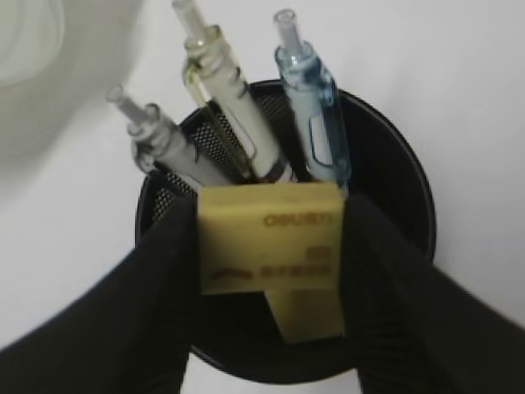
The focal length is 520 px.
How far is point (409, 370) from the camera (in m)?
0.071
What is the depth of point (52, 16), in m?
0.283
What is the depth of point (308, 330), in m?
0.142
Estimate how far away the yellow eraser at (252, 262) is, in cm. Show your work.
Physical span ~ 3.1 cm
Edge pixels: (199, 262), (339, 262)
Span in the image = 339 - 199 = 140 px
Distance from the camera = focal length * physical span / span in the image = 520 * 3.1 / 140 = 11.5 cm
